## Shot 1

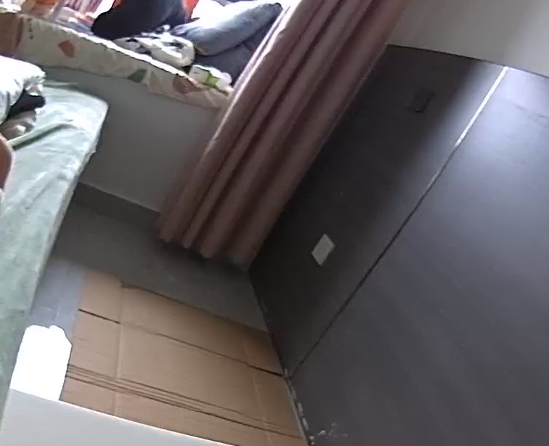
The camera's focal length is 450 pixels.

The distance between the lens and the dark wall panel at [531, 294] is 0.79 meters.
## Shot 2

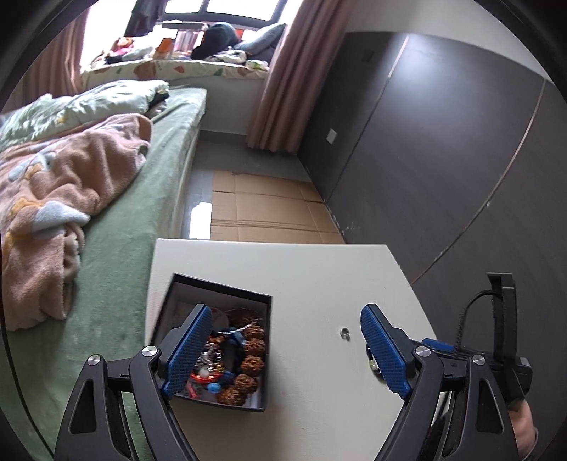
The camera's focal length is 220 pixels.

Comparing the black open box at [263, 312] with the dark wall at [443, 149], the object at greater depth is the dark wall.
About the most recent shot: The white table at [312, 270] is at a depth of 0.33 meters.
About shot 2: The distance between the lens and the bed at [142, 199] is 0.32 meters.
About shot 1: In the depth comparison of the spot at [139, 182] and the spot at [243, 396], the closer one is the spot at [243, 396].
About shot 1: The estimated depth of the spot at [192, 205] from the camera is 1.65 meters.
